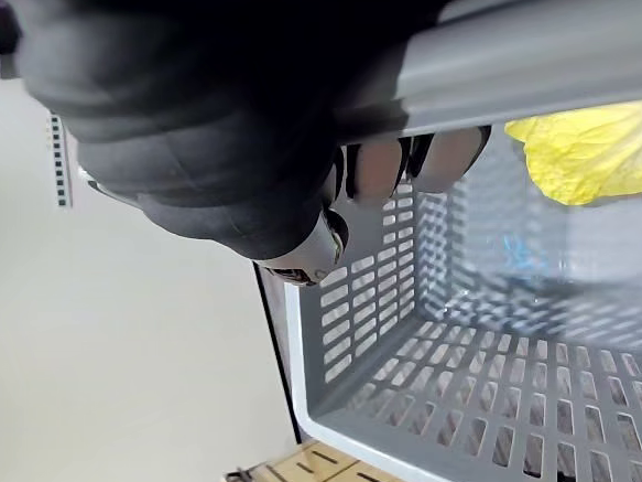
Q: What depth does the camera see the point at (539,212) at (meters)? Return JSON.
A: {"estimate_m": 0.302}
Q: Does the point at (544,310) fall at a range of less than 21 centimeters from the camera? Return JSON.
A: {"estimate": false}
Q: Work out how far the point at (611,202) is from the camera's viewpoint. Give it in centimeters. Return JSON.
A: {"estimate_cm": 25.3}
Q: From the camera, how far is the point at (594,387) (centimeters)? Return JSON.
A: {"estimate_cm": 22.9}
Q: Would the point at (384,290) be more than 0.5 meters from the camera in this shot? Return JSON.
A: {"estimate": false}
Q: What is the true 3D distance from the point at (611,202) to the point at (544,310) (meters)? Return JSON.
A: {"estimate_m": 0.105}
